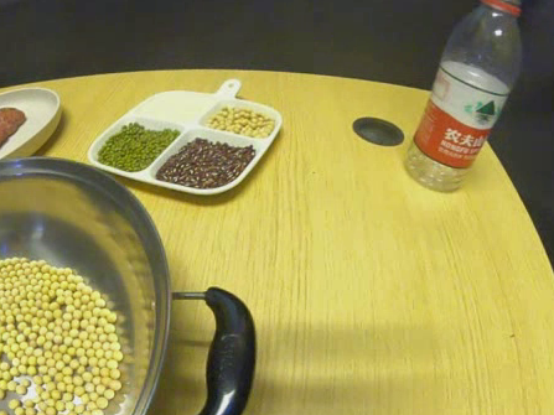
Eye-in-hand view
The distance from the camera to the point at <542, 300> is 27 cm.
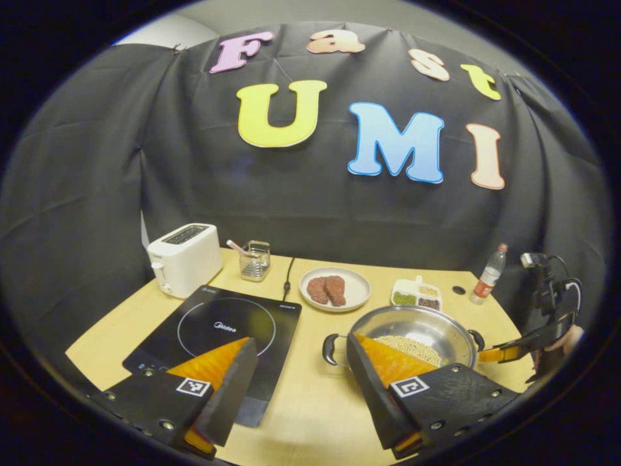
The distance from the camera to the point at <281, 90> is 58 cm.
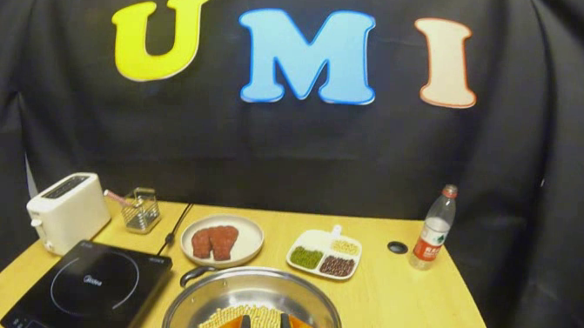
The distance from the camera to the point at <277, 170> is 78 cm.
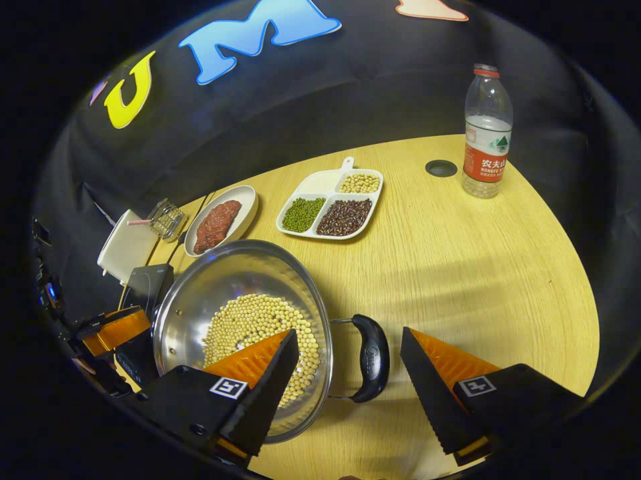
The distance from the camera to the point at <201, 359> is 24 cm.
